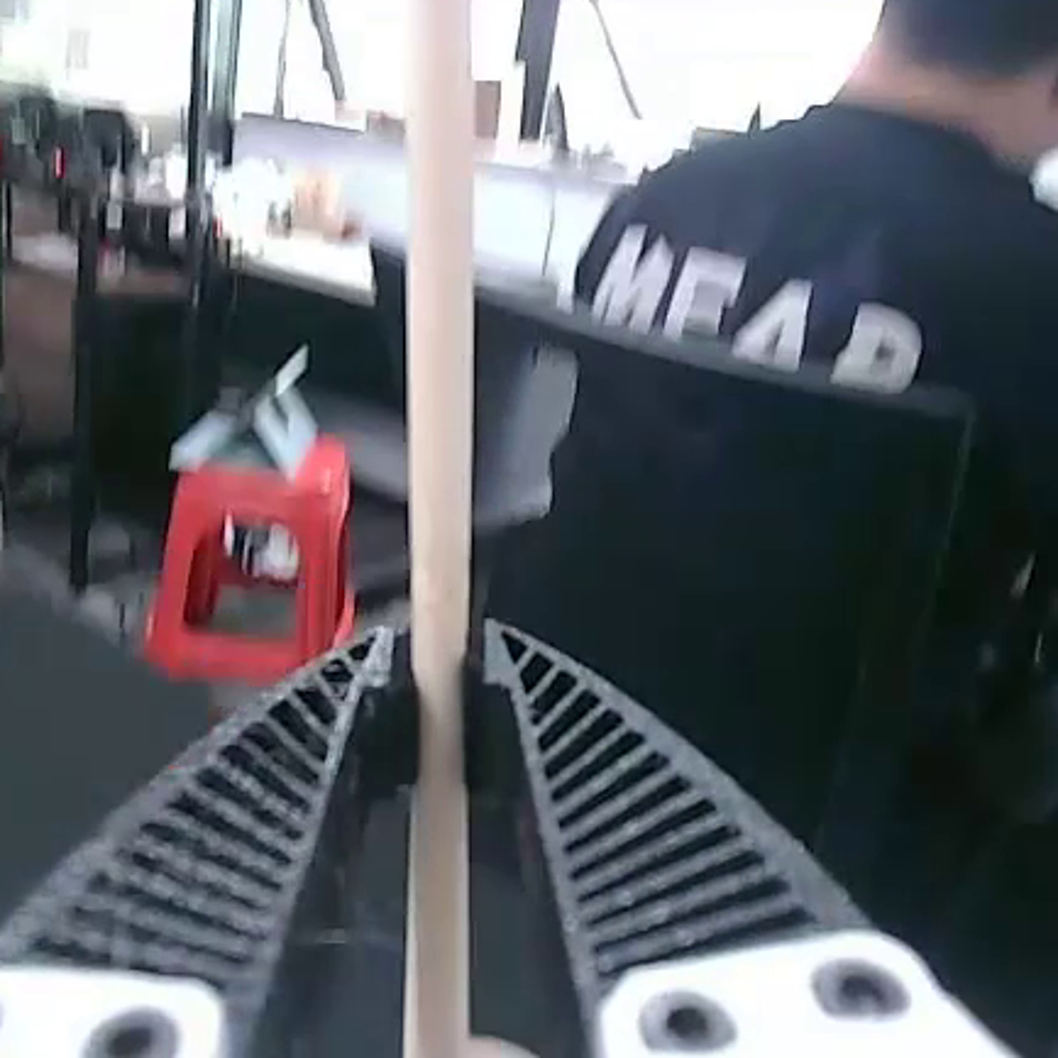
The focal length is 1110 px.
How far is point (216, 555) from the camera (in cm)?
142.9
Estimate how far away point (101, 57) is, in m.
1.848
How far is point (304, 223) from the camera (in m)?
1.707
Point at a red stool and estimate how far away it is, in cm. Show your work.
Location: (218, 494)
Opposite edges: (250, 470), (250, 682)
Span in pixels = 682 - 470 = 212 px
Physical span ~ 25.2 cm
Depth = focal length * physical span / span in pixels = 1110 * 25.2 / 212 = 131.9 cm
